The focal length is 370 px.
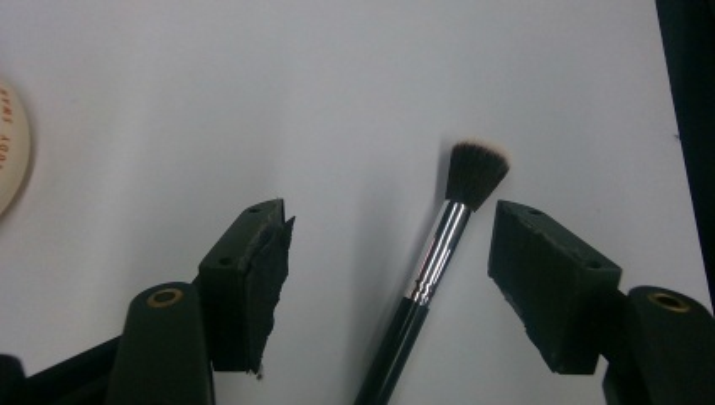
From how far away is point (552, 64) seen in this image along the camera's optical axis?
0.611ft

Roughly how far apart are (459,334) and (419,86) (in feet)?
0.388

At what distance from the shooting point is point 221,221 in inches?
6.53

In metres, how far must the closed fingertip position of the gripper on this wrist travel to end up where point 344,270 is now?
0.057

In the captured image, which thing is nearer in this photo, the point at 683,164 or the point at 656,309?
the point at 656,309

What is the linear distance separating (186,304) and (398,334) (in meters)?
0.099

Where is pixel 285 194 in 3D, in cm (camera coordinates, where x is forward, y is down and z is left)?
(16.9, -0.3, 3.2)

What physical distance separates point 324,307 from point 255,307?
8.8cm

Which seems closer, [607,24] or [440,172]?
[440,172]

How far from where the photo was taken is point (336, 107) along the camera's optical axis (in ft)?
0.590

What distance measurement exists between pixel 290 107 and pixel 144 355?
0.144m

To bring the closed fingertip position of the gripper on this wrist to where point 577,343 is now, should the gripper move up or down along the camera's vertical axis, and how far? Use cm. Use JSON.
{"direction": "down", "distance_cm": 2.1}

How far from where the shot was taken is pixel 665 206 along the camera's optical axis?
16.9 centimetres

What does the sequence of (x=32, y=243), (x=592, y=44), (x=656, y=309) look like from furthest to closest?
(x=592, y=44) → (x=32, y=243) → (x=656, y=309)

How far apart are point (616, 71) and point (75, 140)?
272 millimetres

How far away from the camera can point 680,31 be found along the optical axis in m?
0.192

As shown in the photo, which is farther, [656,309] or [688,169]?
[688,169]

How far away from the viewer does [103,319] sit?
0.155m

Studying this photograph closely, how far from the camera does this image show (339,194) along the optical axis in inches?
6.67

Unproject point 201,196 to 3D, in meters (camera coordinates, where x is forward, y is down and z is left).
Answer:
(0.169, -0.002, 0.071)

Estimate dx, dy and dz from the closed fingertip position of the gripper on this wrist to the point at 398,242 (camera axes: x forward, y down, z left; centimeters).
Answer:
(5.2, 1.2, -0.9)

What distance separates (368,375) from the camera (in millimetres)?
146

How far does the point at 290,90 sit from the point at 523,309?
0.145 metres

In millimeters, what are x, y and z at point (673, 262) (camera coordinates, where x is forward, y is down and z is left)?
(164, 27, -144)

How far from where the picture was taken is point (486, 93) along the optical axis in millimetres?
182

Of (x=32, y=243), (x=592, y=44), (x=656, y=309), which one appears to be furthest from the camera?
(x=592, y=44)

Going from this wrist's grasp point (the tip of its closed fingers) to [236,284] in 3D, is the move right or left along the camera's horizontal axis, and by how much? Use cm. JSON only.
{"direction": "left", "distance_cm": 3.3}
